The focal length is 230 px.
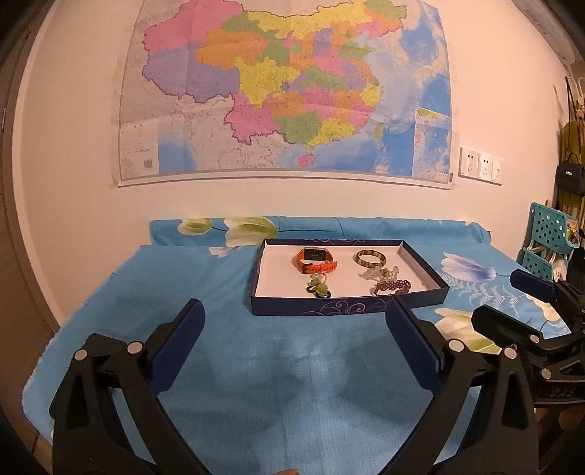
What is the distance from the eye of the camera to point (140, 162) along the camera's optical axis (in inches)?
17.67

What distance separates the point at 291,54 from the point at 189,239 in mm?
494

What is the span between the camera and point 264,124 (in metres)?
0.447

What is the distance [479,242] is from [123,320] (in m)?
0.912

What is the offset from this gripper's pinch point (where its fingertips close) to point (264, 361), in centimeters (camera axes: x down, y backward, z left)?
(10.0, -8.1, 3.2)

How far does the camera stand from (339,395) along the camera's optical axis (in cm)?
17.3

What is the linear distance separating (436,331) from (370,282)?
0.294 metres

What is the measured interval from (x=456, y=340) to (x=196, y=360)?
0.780 feet

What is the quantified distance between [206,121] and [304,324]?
45.7cm

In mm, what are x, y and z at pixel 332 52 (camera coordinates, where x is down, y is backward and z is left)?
(-420, -384, -89)

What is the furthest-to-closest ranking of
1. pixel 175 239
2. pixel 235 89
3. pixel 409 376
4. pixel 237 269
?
pixel 175 239 → pixel 235 89 → pixel 237 269 → pixel 409 376

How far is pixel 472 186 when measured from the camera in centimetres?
52.6

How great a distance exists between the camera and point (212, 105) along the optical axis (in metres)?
0.420

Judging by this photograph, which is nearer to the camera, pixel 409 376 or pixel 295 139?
pixel 409 376

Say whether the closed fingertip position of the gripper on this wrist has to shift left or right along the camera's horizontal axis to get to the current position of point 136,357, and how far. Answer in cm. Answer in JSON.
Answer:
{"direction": "left", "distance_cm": 5.4}

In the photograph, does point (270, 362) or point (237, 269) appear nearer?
point (270, 362)

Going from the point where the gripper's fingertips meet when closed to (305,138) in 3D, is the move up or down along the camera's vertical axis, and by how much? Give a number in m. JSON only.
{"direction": "up", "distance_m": 0.249}

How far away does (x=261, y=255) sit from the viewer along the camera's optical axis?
0.393m

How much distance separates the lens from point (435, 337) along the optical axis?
69 mm

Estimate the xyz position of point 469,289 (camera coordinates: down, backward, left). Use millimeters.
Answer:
(100, -314, -325)

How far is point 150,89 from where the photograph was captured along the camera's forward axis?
1.252ft

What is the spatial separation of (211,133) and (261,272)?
32.6 centimetres

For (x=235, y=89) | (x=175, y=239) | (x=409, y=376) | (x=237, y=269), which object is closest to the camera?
(x=409, y=376)

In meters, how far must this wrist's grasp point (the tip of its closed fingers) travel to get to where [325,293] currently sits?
0.198

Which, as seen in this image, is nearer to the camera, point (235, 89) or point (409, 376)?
point (409, 376)

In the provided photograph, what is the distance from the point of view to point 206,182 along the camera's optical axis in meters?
0.485

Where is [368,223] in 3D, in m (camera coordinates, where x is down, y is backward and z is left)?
(-0.031, -0.527, -0.181)
